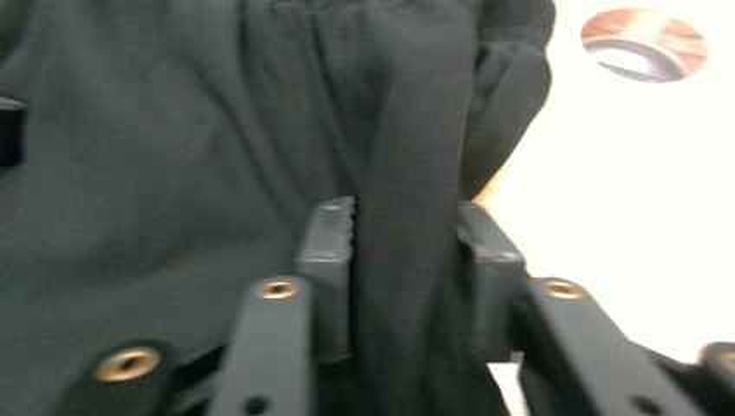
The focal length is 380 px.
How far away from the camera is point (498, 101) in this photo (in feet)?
0.370

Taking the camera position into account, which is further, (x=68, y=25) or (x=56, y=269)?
(x=68, y=25)

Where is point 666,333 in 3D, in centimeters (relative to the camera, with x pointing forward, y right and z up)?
(10.0, 8.0, -3.4)

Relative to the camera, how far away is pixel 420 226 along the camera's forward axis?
82 millimetres

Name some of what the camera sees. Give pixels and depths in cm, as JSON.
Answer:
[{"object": "fabric", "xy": [174, 130], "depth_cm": 14.2}, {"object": "small dark round disc", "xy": [645, 44], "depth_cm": 16.1}]

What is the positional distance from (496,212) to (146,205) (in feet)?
0.364

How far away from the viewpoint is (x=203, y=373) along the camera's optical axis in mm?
62

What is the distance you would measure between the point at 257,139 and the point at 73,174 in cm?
6.7

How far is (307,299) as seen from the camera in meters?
0.065

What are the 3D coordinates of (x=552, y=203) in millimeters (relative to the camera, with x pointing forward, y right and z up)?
(122, 60, 1)

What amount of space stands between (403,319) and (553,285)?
1.15 inches

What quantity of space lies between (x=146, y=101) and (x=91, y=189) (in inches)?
1.87

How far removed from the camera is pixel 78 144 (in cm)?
14.4

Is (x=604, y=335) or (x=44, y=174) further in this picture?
(x=44, y=174)

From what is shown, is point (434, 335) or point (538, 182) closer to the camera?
point (434, 335)

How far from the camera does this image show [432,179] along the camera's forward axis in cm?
8.6

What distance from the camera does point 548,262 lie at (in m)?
0.113

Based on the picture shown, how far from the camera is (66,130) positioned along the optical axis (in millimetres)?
150
